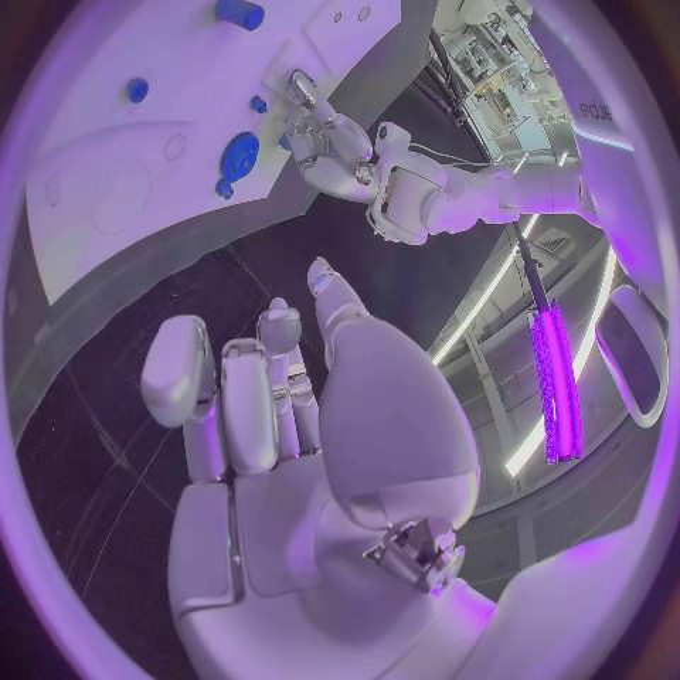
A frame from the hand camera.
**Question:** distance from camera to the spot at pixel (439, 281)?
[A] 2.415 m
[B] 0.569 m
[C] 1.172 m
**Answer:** [C] 1.172 m

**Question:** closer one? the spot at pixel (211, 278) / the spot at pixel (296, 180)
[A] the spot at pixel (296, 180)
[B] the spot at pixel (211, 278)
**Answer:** [A] the spot at pixel (296, 180)

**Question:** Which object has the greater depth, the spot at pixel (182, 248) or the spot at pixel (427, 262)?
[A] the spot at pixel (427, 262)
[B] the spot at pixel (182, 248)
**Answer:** [A] the spot at pixel (427, 262)

